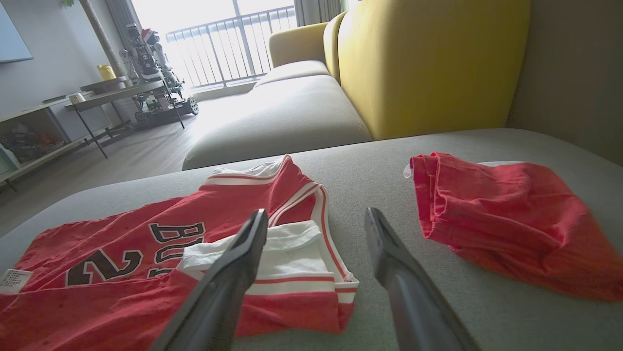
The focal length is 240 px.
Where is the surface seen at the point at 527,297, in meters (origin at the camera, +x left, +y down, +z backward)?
(-0.170, 0.096, -0.183)

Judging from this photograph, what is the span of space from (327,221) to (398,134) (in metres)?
0.42

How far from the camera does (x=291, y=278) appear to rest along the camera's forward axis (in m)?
0.21

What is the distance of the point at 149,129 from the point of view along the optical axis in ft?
8.26

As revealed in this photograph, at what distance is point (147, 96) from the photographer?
2603mm

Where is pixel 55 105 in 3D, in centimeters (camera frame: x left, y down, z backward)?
(209.6, -57.0, -187.9)

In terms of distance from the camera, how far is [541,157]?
1.154 feet

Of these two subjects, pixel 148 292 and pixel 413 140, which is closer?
pixel 148 292

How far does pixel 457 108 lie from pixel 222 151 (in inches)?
24.02

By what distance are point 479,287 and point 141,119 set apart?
3.18 meters

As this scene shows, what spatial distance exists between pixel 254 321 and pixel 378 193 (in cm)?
20.0

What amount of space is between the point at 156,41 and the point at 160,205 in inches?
124.86

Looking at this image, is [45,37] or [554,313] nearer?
[554,313]

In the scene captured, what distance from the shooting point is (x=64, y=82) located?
7.579 ft

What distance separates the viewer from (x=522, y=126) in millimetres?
533

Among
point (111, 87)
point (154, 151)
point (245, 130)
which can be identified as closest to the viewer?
point (245, 130)

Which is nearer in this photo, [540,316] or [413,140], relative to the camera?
[540,316]

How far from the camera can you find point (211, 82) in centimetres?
353.8

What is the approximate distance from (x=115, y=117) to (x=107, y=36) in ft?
3.68

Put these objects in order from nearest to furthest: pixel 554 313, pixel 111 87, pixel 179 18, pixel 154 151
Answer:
pixel 554 313 → pixel 154 151 → pixel 111 87 → pixel 179 18

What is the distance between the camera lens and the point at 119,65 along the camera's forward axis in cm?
272.6

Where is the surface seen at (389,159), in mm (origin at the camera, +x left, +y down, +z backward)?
(-127, -25, -391)

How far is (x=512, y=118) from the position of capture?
1.829 feet
